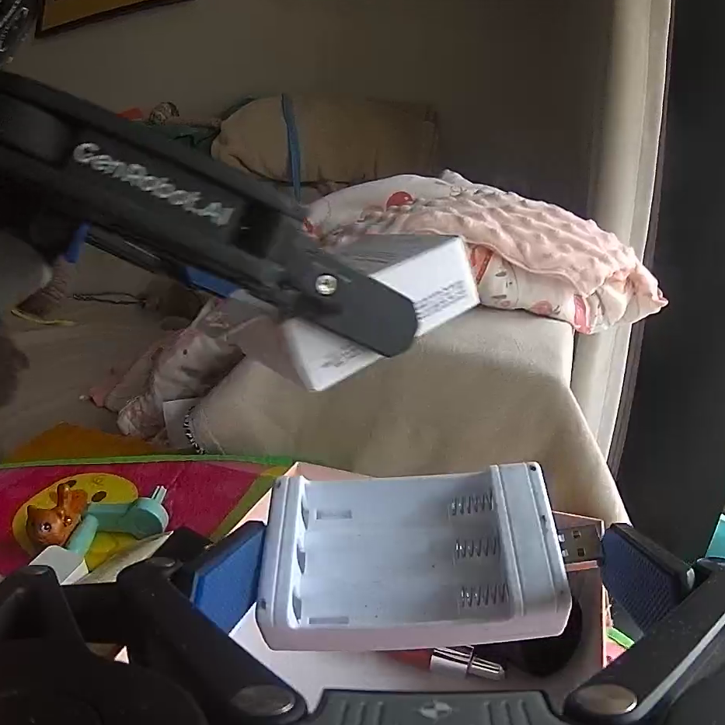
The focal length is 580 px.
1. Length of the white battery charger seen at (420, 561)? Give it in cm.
6.6cm
